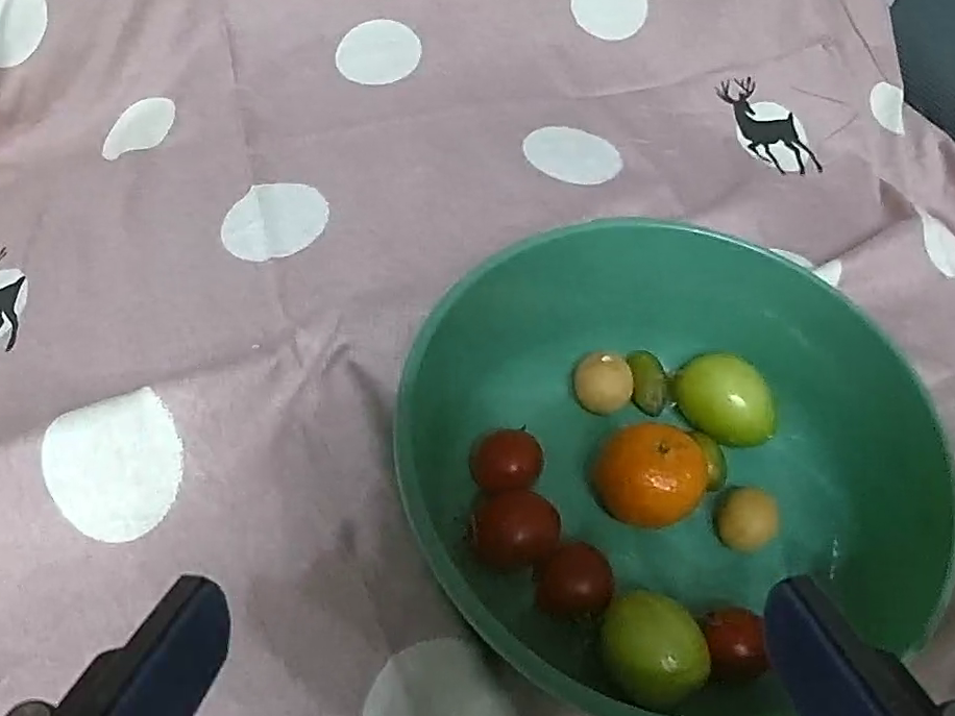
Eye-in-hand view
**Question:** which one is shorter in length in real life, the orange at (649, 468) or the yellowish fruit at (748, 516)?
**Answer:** The yellowish fruit.

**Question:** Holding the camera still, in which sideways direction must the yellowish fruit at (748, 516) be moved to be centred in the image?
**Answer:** Left.

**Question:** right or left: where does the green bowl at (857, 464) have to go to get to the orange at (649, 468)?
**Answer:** Left.

